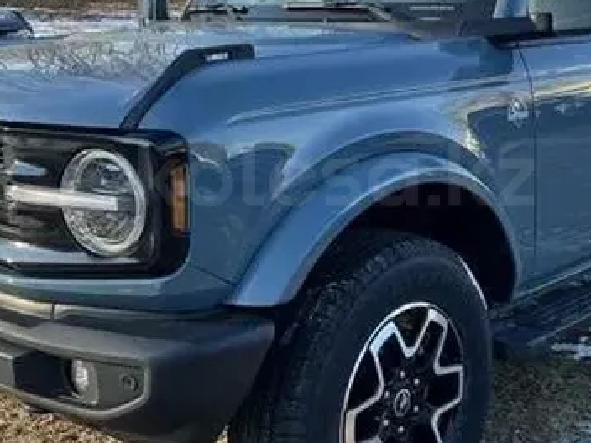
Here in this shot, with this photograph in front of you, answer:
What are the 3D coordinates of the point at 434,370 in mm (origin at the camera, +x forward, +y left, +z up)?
(2718, -401, -429)

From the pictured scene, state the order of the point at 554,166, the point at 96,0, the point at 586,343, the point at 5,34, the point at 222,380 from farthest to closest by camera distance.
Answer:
1. the point at 96,0
2. the point at 5,34
3. the point at 586,343
4. the point at 554,166
5. the point at 222,380

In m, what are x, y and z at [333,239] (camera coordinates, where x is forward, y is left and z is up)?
(2.37, -0.10, -0.04)

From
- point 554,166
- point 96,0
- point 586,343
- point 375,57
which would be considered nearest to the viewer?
point 375,57

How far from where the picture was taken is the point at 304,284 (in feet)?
7.98

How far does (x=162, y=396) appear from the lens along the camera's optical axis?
2.12 metres

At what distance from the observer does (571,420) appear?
3476mm

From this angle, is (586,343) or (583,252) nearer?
(583,252)

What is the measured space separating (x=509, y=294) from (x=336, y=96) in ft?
3.43

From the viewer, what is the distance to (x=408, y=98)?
2.63 meters

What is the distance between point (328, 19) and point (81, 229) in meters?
1.39

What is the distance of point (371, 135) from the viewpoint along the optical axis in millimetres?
2503

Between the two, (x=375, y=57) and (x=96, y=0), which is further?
(x=96, y=0)

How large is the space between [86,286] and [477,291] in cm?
119

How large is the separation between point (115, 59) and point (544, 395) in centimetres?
215

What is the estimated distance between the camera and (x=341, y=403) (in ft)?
7.88

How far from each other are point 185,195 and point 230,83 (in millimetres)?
312

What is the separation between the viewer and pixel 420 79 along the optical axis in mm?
2675

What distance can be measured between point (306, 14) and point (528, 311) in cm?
132

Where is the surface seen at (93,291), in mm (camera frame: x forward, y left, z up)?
(2231, 473, -162)

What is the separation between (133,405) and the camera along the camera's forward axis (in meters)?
2.15

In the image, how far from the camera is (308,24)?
3206 millimetres
